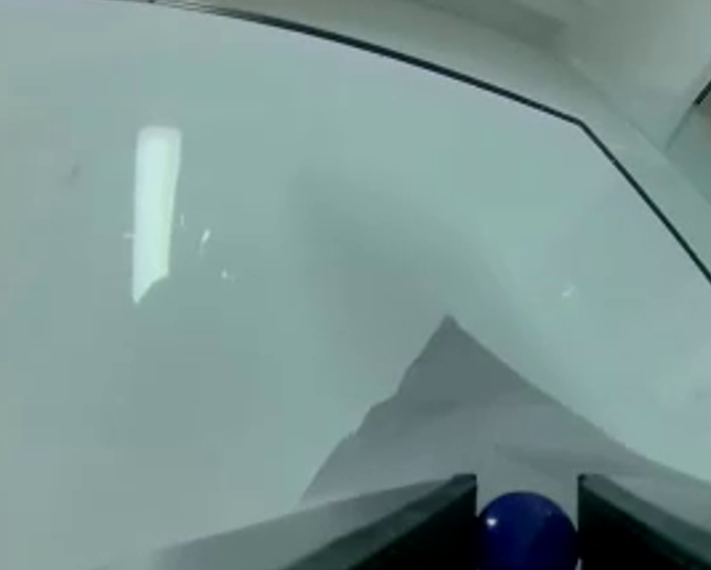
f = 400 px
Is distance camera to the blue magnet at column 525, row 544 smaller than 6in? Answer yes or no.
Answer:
yes
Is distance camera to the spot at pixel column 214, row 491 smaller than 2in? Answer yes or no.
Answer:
no
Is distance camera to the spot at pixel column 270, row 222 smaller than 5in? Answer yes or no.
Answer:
no
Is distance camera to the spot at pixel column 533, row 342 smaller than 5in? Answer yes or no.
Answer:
no
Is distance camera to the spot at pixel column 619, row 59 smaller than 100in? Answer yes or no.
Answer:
yes
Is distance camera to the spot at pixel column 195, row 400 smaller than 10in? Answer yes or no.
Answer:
yes
